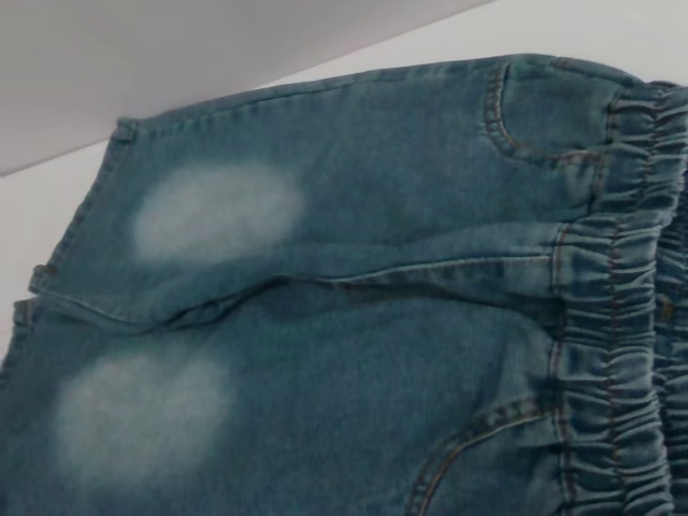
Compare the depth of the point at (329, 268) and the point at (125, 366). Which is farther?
The point at (125, 366).
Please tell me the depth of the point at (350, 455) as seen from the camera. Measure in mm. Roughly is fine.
Approx. 327 millimetres.
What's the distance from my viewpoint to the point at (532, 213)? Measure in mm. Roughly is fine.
Approx. 341 millimetres.
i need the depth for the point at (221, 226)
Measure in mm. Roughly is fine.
Approx. 475 millimetres.
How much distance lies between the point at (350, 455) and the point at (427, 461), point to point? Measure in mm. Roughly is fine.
Approx. 42 millimetres.
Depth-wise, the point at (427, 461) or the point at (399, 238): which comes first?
The point at (427, 461).
